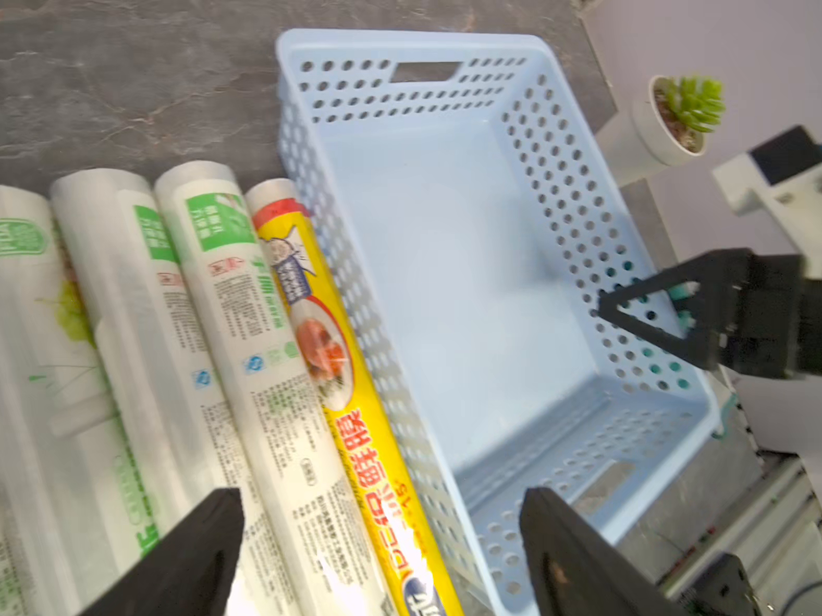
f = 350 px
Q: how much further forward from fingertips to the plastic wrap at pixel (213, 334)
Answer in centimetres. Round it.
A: Around 10 cm to go.
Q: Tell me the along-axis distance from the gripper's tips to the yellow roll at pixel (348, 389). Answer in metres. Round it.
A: Approximately 0.11 m.
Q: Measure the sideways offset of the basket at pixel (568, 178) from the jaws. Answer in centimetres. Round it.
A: Something like 18 cm right.
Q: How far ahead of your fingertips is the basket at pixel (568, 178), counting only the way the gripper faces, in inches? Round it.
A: 11 in in the pointing direction.
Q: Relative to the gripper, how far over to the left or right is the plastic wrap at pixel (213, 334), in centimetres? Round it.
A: About 9 cm left, I think.
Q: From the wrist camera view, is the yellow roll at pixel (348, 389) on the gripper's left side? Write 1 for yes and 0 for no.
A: 1
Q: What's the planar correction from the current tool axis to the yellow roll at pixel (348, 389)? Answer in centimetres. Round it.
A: It's 1 cm left and 5 cm down in the gripper's frame.
